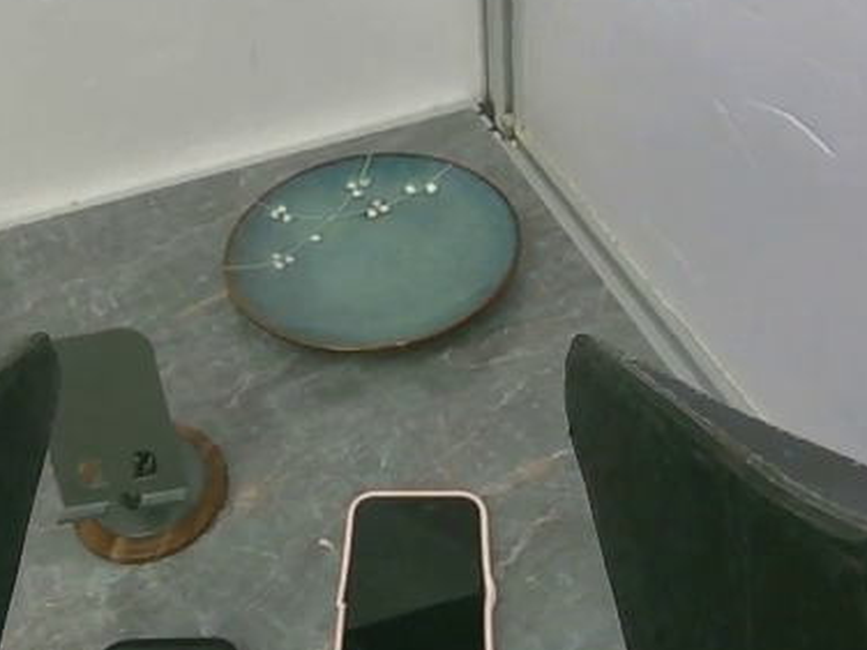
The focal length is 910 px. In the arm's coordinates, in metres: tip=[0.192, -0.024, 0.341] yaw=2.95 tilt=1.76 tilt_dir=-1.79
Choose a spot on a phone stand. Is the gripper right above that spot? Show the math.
Phone stand: at (141, 478)
Where the gripper would land: below the image
Gap right in the image ≈ -0.138 m
Gap up in the image ≈ 0.188 m
Image right, in the arm's axes = (cos(yaw), sin(yaw)) = (cos(2.95), sin(2.95)) = (-0.982, 0.190)
Image up, in the arm's axes = (-sin(yaw), cos(yaw)) = (-0.190, -0.982)
Move = gap right · image right + gap up · image up = -0.138 · (-0.982, 0.190) + 0.188 · (-0.190, -0.982) = (0.100, -0.211) m
New position = tip + move = (0.192, -0.024) + (0.100, -0.211) = (0.292, -0.235) m
Distance to move = √(0.100² + (-0.211)²) = 0.233 m
Lined up (within 0.02 m)? 0.233 ≥ 0.02, so no
